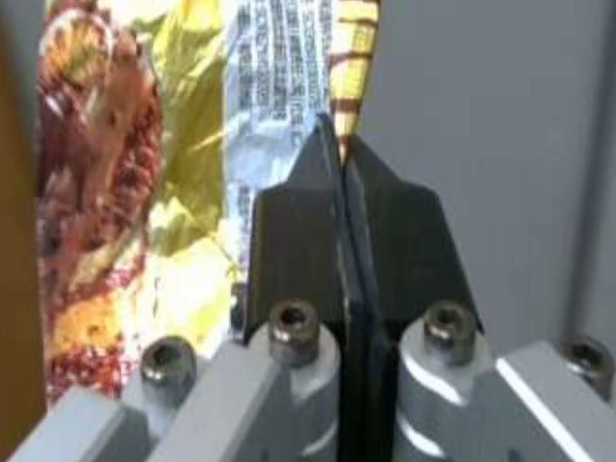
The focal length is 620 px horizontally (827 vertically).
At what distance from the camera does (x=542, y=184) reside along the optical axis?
444 mm

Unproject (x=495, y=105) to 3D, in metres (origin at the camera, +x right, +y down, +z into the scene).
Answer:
(0.131, -0.067, 0.432)

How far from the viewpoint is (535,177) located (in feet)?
1.455

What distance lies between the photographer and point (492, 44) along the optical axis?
413 mm

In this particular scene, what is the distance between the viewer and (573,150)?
42.5 centimetres

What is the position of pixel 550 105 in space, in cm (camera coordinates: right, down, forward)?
(16.4, -6.4, 41.7)

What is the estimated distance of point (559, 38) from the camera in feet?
1.297

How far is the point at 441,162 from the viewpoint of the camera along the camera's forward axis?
467 millimetres

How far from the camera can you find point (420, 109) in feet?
1.490

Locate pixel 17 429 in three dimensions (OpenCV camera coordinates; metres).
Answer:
(-0.323, 0.165, 0.678)

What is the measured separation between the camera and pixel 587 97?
40.5 centimetres

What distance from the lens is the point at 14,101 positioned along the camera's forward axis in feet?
2.018
